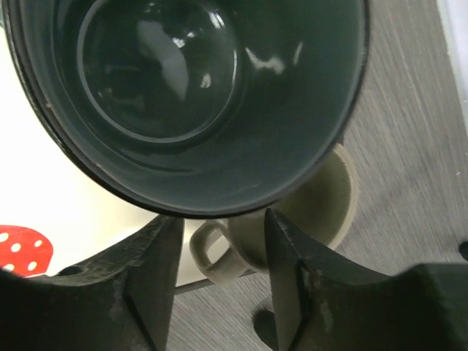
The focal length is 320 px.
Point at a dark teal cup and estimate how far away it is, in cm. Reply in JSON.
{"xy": [192, 93], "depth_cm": 15.7}
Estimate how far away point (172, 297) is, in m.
0.12
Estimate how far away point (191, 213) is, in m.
0.08
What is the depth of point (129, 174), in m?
0.08
